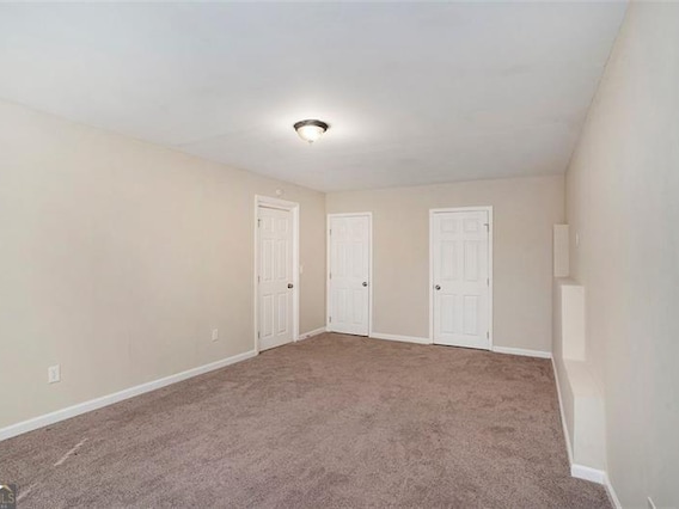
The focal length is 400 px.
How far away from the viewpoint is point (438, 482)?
2.35 m

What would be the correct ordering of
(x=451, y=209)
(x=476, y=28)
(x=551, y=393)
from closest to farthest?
(x=476, y=28), (x=551, y=393), (x=451, y=209)

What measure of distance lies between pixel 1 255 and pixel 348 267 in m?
4.66

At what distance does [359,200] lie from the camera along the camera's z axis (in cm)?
652

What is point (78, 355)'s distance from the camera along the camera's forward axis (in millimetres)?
3199

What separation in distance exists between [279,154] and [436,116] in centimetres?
180

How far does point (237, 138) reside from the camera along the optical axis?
363 centimetres

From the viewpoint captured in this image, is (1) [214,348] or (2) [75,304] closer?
(2) [75,304]

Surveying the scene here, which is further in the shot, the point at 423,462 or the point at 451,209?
the point at 451,209

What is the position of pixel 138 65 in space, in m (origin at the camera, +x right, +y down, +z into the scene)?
(-1.16, -1.09, 2.25)

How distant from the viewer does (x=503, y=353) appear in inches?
217

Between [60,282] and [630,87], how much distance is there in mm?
3825

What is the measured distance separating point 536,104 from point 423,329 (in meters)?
3.85

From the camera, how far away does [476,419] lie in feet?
10.7

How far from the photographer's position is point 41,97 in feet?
8.84

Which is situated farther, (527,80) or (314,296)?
(314,296)

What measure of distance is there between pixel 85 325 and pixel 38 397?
599mm

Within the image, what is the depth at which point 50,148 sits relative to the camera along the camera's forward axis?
301 centimetres

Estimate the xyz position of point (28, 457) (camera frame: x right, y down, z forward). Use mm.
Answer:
(-2020, 1314, 2518)

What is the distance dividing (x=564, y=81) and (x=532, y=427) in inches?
97.4

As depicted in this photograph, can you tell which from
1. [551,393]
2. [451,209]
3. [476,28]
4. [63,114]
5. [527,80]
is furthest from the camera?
[451,209]

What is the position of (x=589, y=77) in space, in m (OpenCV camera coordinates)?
(1.51, -1.08, 2.49)

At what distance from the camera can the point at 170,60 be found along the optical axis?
2204 mm
